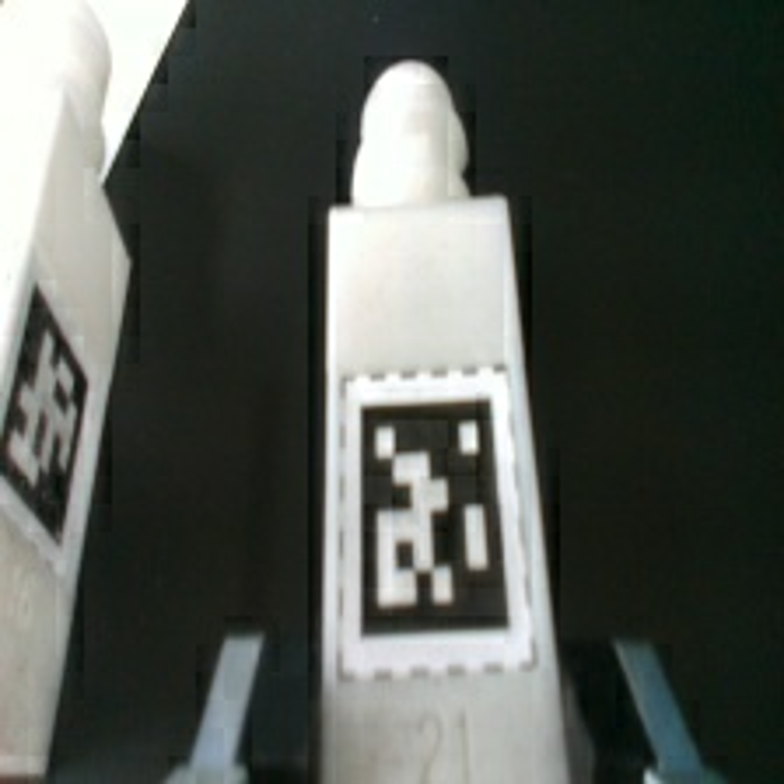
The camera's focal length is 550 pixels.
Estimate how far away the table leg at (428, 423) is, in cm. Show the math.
True size ≈ 3.0 cm
Opposite edges: (327, 423), (530, 423)
Apparent size = 530 - 327 = 203 px
Distance = focal length × true size / apparent size = 550 × 3.0 / 203 = 8.1 cm
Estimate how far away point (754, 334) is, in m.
0.121
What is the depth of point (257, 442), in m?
0.110
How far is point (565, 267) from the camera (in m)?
0.125
